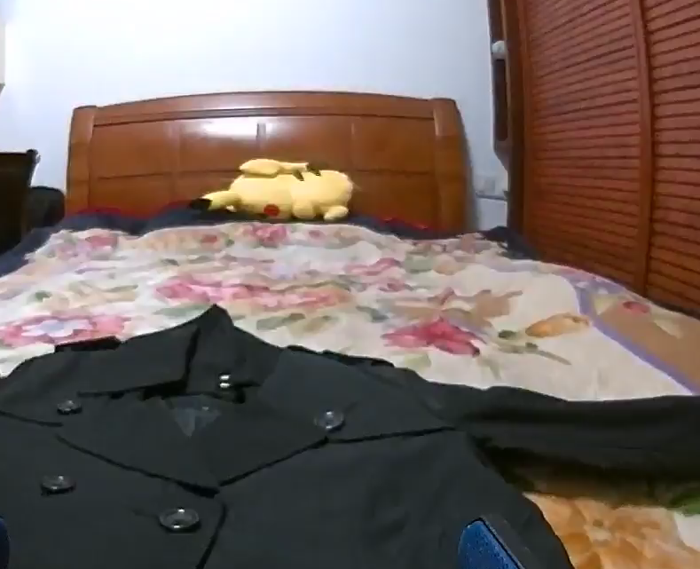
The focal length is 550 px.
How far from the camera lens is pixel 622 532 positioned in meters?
0.29

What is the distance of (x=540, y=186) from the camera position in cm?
154.4

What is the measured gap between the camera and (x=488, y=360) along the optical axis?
0.61m

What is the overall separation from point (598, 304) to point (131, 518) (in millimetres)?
651

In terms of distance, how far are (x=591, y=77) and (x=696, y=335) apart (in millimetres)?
843

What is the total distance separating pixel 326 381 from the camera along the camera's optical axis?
473 millimetres

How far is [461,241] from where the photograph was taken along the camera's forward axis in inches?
65.23

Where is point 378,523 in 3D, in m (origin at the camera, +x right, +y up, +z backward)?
(0.020, -0.131, -0.284)

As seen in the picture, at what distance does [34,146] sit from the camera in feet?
6.12

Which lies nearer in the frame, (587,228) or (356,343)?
(356,343)

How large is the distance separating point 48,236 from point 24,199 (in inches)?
5.79

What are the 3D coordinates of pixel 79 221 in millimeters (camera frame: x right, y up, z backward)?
(-868, 227, -1622)

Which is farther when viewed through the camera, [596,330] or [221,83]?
[221,83]

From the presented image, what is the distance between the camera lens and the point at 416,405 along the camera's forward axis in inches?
16.83

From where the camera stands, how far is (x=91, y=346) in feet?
1.76

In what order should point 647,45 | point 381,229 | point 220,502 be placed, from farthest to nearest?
point 381,229 → point 647,45 → point 220,502

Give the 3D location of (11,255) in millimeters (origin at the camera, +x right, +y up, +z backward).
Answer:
(-922, 106, -1305)

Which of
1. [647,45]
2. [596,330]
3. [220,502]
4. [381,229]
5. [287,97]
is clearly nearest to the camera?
[220,502]

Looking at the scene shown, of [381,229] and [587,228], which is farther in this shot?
[381,229]

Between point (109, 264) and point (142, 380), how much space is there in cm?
87.6

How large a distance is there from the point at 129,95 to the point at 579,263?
1.65m

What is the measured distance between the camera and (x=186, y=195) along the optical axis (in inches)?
72.19

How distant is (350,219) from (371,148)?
1.163ft
